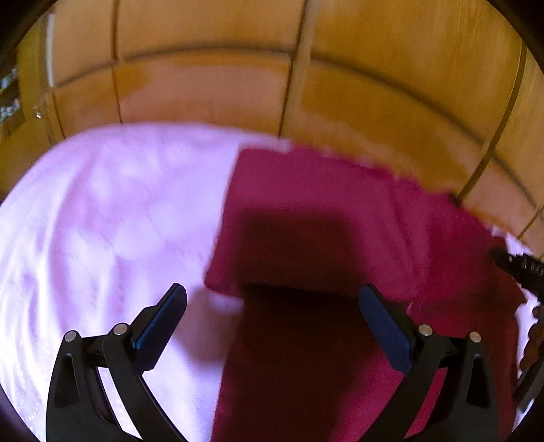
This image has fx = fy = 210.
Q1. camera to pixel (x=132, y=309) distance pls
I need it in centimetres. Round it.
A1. Somewhere near 11 cm.

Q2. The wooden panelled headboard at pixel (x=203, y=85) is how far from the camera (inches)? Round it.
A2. I'd say 11 in.

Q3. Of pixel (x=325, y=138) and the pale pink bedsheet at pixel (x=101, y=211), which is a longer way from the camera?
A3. Farther: pixel (x=325, y=138)

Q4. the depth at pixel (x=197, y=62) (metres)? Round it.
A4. Maybe 0.24 m.

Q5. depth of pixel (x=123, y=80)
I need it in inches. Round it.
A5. Depth: 11 in.

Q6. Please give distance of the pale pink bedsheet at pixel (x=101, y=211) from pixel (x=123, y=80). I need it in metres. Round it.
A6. The distance is about 0.33 m.

